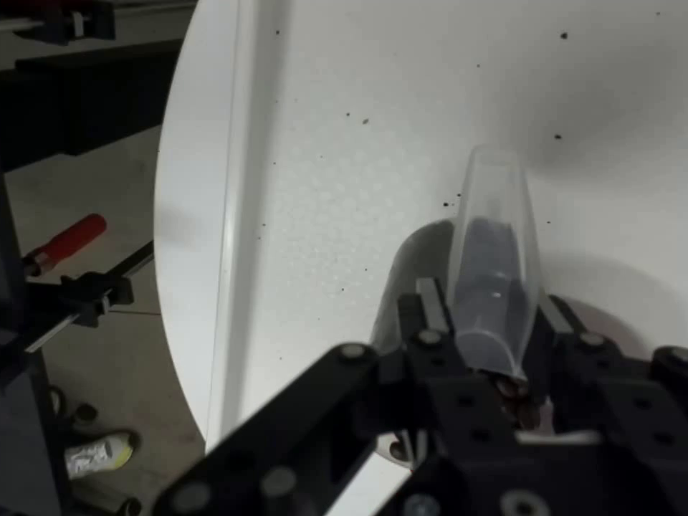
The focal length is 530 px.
**Question:** i need the depth for pixel (140, 53)
**Answer:** Approximately 0.557 m

**Question:** Please verify whether the lens is less than 0.2 m from pixel (274, 287).
**Answer:** No

**Question:** Is pixel (646, 122) farther from the camera than pixel (135, 315), or is it the other way around?
**Answer:** Pixel (135, 315)

**Question:** Give an estimate of the distance between pixel (135, 315) and pixel (140, 53).
**Answer:** Approximately 1.105 m

**Question:** Is pixel (465, 62) less than 0.5 m away from where the picture was taken?
**Answer:** Yes

**Question:** Does the gap between the lens and pixel (84, 58) exceed 0.4 m?
**Answer:** Yes

**Question:** What's the range from the camera to pixel (314, 168)?
**Answer:** Approximately 0.348 m

